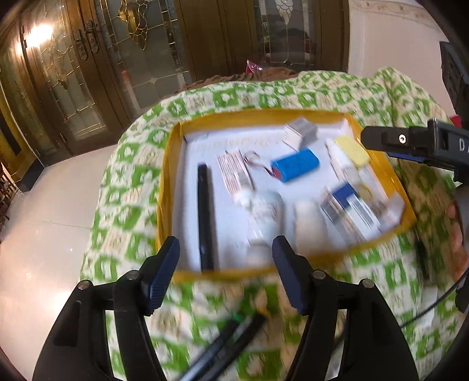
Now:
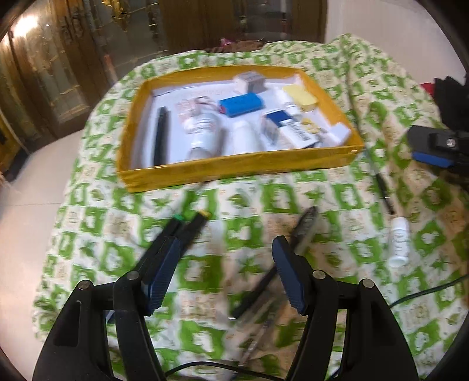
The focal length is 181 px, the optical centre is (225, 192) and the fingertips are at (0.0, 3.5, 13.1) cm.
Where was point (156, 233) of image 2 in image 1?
[212, 333]
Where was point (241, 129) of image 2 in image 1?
[308, 216]
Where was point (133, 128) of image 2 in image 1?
[169, 193]
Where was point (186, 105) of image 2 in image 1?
[230, 163]
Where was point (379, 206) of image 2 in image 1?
[417, 277]
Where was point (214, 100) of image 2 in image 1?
[263, 157]
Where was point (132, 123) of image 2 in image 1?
[167, 186]
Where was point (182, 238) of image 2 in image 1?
[242, 338]
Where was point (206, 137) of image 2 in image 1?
[269, 228]
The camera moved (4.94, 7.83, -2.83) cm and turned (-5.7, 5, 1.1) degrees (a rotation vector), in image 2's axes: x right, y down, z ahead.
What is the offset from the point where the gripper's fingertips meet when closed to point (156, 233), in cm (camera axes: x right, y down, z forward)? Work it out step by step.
Same point in image 1: (212, 333)
Lens distortion: too large to triangulate
Depth ≈ 17.5 cm
Right of the camera ≈ -7.2 cm
Down from the camera ≈ 4.3 cm
From the fingertips = (right, down, depth) − fingertips = (-7.2, 4.3, 17.5) − (0.0, 3.5, 13.1) = (-7.2, 0.8, 4.4) cm
Between the fingers? no
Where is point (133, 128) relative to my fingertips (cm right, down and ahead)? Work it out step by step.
Same point in image 1: (169, 193)
Lens distortion: too large to triangulate
Depth ≈ 22.5 cm
Right of the camera ≈ -13.2 cm
Down from the camera ≈ -9.2 cm
From the fingertips = (right, down, depth) − fingertips = (-13.2, -9.2, 22.5) − (0.0, 3.5, 13.1) = (-13.2, -12.7, 9.4) cm
Between the fingers? no
